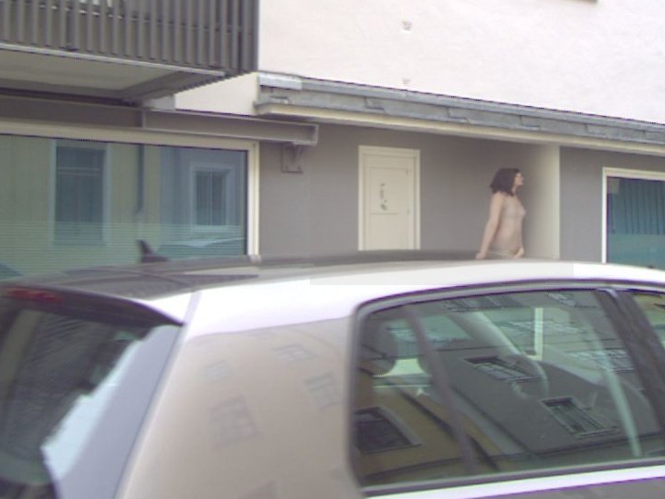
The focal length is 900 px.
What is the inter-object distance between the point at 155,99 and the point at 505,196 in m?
3.86

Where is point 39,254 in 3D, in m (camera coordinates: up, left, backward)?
(-0.04, 1.99, -5.93)

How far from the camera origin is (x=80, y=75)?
18.8 feet

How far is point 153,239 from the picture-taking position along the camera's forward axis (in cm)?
650

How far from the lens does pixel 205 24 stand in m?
4.75

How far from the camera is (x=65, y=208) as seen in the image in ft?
20.0

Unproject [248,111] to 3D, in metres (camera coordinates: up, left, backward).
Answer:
(0.99, 0.63, -6.65)

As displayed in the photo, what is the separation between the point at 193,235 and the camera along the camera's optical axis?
21.9ft

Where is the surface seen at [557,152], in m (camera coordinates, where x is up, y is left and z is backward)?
(0.89, -2.10, -8.85)

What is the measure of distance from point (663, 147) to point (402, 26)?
3504mm

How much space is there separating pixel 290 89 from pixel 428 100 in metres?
1.44

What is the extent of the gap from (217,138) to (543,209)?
3.61m

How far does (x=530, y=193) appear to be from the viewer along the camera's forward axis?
865 cm

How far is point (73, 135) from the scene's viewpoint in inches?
228

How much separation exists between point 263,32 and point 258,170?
991 mm

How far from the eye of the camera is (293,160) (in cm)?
693

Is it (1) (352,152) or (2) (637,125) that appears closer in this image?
(1) (352,152)

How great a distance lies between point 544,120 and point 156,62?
504cm

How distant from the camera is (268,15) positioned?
6786 mm

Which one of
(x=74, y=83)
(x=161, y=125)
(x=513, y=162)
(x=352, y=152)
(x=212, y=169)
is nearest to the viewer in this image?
(x=74, y=83)

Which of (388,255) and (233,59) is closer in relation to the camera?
(233,59)

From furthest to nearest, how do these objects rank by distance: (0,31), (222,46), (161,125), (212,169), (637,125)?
(637,125)
(212,169)
(161,125)
(222,46)
(0,31)

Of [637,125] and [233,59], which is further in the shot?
[637,125]
